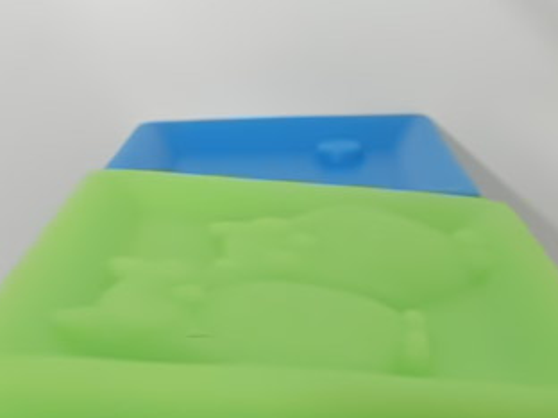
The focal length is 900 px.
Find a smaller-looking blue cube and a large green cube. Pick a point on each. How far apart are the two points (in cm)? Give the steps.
Smaller-looking blue cube: pixel (390, 152), depth: about 14.6 cm
Large green cube: pixel (240, 402), depth: about 6.6 cm
Difference in the image plane: about 3.0 cm
Depth difference = 14.6 - 6.6 = 8.0 cm
Total distance = sqrt(difference in the image plane^2 + depth difference^2) = sqrt(3.0^2 + 8.0^2) = 8.5 cm
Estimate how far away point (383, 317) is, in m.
0.08
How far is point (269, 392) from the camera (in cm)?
6.7
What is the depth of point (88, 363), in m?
0.07
